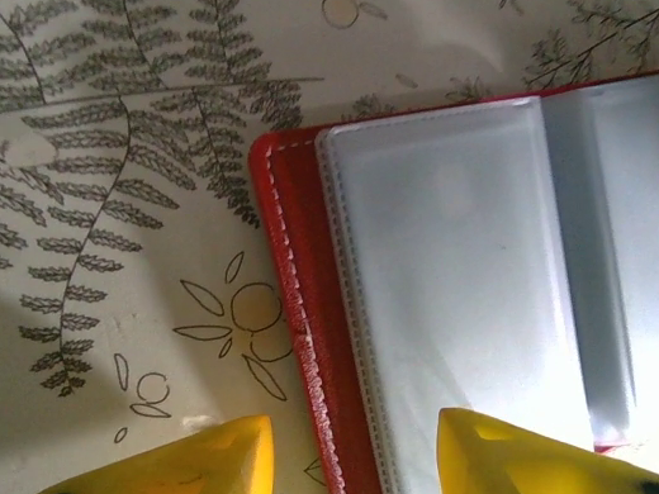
> For this image, is the camera closer to the point at (65, 79) or not, when compared with the point at (653, 10)?
Yes.
> The point at (228, 167) closer than 6 inches to the lens?
Yes.
> I want to know how far the point at (488, 134) is from the camera.
Roughly 4.4 inches from the viewpoint.
> Is the point at (152, 404) in excess of 1.8 inches from the lens?
Yes.
> distance from camera to the point at (292, 459)?
4.1 inches, roughly.
> Depth reading at the point at (47, 364)?
3.4 inches from the camera.
